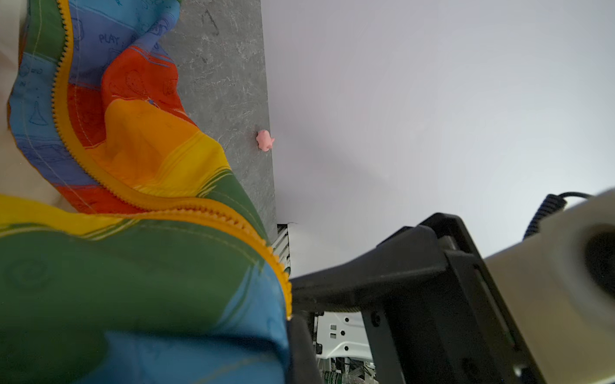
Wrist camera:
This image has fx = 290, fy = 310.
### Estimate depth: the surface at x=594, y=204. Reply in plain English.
The distance between the lens and the surface at x=594, y=204 is 92 millimetres.

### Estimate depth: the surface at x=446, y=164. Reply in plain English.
The distance between the lens and the surface at x=446, y=164 is 681 millimetres.

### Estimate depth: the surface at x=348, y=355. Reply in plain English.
The distance between the lens and the surface at x=348, y=355 is 433 millimetres.

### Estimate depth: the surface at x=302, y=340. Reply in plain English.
The distance between the lens and the surface at x=302, y=340 is 86 millimetres.

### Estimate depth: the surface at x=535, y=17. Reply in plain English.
The distance between the lens and the surface at x=535, y=17 is 589 millimetres.

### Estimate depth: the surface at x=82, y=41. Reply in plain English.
The distance between the lens and the surface at x=82, y=41 is 193 millimetres.

